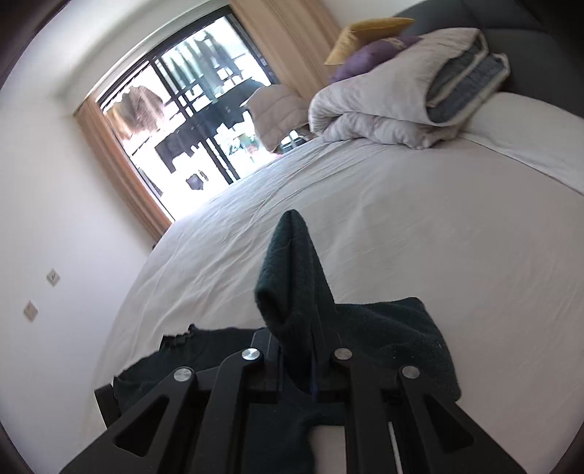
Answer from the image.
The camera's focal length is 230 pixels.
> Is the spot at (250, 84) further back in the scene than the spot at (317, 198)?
Yes
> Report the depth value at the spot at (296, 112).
1.66 m
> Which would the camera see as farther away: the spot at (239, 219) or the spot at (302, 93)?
The spot at (302, 93)
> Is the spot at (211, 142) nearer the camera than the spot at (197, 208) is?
No
